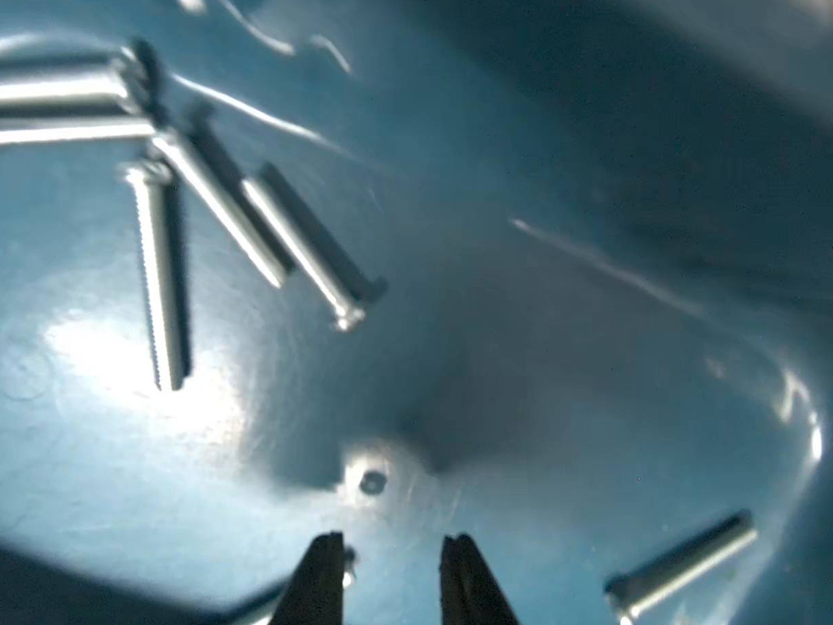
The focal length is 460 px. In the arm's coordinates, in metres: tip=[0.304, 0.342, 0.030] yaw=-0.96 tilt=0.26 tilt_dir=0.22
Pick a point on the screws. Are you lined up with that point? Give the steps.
Screws: pixel (160, 271)
Going straight down, the gripper lands at: (394, 501)
Offset right in the image: about -0.047 m
Offset up in the image: about 0.055 m
Image right, in the arm's axes = (cos(yaw), sin(yaw)) = (cos(-0.96), sin(-0.96)) = (0.574, -0.819)
Image up, in the arm's axes = (-sin(yaw), cos(yaw)) = (0.819, 0.574)
Move = offset right * image right + offset up * image up = -0.047 * (0.574, -0.819) + 0.055 * (0.819, 0.574) = (0.018, 0.070) m
New position = tip + move = (0.304, 0.342) + (0.018, 0.070) = (0.322, 0.412) m
Distance to move = sqrt(0.018^2 + 0.070^2) = 0.072 m
Lined up (within 0.02 m)? 0.072 >= 0.02, so no
